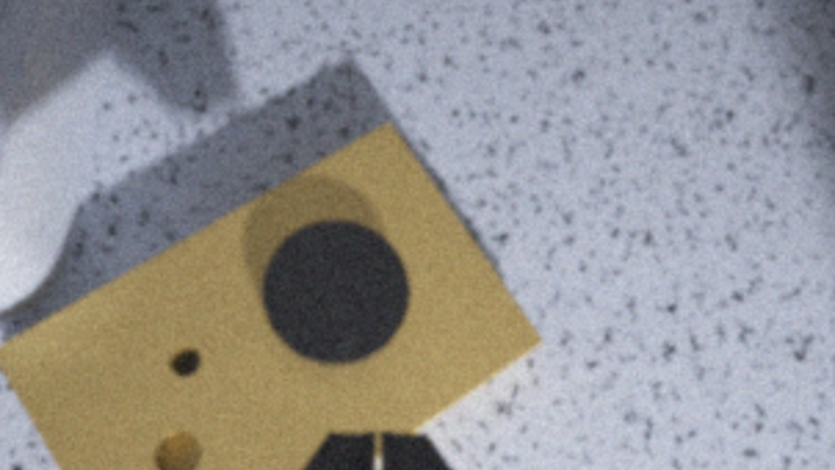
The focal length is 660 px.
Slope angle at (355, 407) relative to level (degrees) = 0
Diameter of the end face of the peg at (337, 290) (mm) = 40
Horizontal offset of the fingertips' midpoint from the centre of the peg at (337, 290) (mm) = 46
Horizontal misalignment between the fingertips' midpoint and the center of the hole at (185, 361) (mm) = 54
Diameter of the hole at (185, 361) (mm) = 8
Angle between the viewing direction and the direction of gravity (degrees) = 21
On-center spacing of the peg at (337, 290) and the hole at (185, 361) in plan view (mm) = 45
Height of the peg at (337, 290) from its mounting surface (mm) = 8
